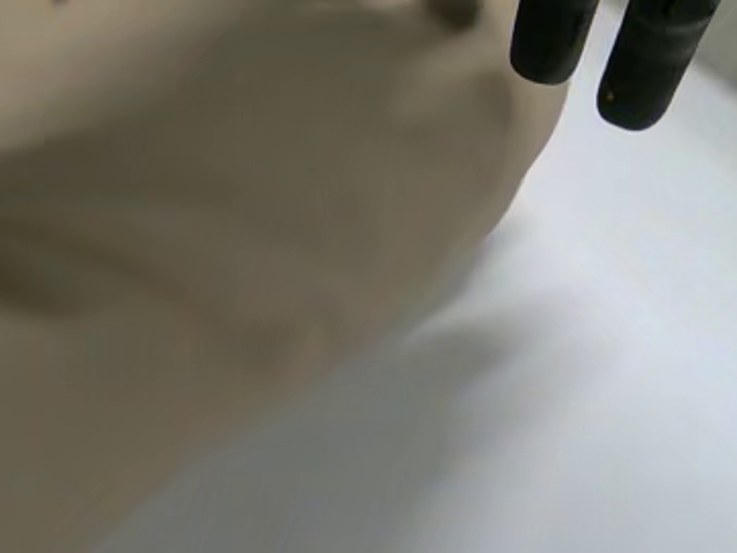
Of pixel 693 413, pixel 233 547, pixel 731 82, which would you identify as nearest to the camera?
pixel 233 547

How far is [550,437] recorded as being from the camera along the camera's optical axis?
343 millimetres

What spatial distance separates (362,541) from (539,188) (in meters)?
0.234

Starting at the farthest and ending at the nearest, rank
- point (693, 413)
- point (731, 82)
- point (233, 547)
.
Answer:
point (731, 82), point (693, 413), point (233, 547)

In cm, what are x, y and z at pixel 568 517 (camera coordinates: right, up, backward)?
(7.8, -9.5, -32.1)

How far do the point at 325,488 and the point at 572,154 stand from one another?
0.270 meters

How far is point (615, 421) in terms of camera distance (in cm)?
36.0

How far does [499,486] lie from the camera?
0.320 meters

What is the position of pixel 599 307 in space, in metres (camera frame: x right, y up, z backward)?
(0.111, -0.015, -0.402)

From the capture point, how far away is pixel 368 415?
1.049 feet

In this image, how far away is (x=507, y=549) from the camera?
304 mm

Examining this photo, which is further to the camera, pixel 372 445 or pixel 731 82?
pixel 731 82

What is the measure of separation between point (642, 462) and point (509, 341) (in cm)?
7.5

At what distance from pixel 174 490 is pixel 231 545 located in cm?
2.8

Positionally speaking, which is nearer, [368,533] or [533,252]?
[368,533]

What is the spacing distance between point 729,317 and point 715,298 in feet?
0.039

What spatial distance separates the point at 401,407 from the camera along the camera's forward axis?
1.073 ft

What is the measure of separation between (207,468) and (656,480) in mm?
191

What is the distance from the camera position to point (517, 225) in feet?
1.377

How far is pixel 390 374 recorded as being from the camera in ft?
1.100

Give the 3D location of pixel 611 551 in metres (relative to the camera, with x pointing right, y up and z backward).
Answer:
(0.094, -0.108, -0.318)

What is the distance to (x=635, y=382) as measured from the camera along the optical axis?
1.240 ft
